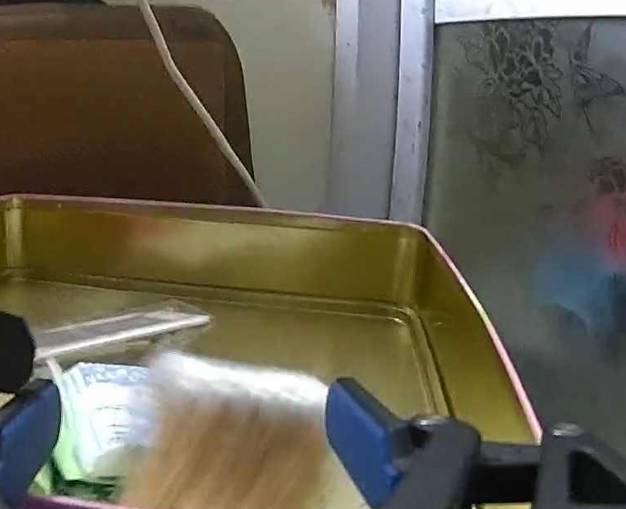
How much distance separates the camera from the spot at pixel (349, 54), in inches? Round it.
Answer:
21 in
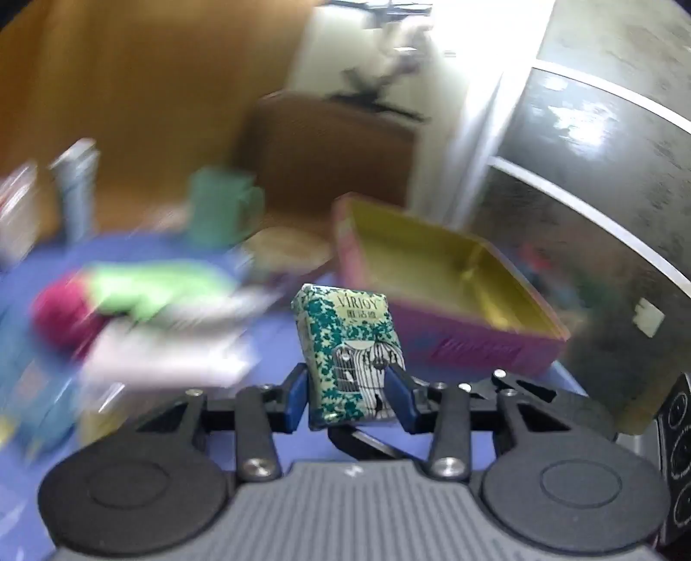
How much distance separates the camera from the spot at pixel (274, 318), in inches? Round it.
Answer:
13 in
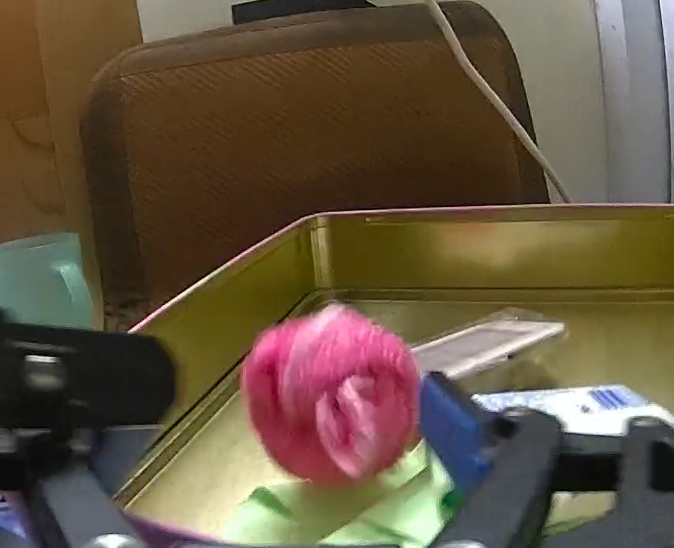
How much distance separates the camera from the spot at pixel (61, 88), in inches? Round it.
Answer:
16 in
